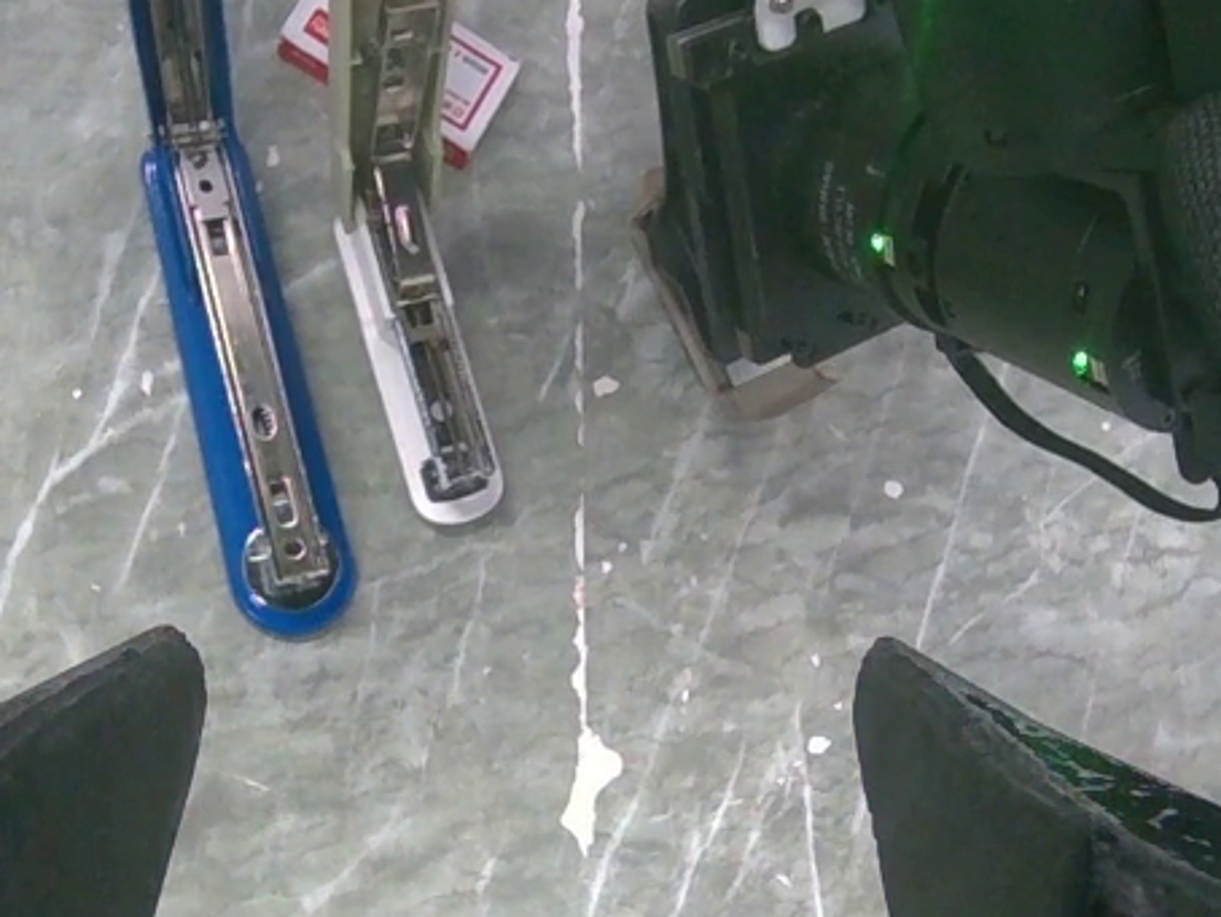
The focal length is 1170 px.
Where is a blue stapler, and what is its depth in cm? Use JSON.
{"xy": [283, 539], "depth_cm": 32.7}
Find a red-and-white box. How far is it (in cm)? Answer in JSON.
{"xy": [482, 68], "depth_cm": 37.2}
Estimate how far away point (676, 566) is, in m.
0.390
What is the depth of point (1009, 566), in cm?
42.6
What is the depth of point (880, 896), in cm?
39.8
